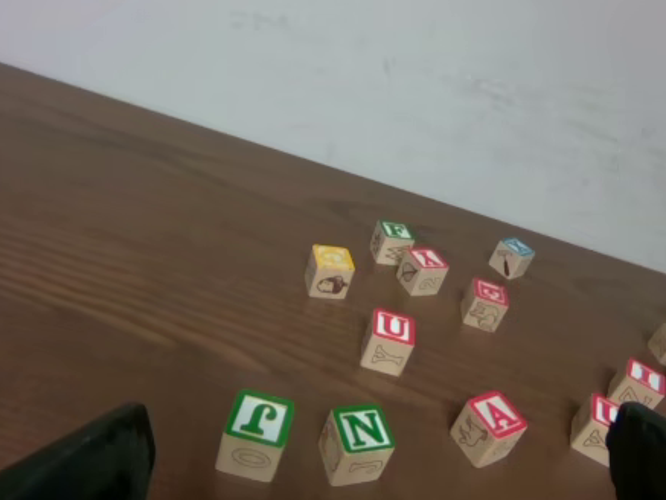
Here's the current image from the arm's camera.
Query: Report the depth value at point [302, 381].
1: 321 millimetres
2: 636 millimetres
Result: 1
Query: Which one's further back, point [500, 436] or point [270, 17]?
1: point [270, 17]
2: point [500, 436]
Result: 1
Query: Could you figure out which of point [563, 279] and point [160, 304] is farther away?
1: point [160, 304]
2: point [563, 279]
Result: 2
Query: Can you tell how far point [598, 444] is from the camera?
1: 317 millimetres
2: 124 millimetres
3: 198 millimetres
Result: 1
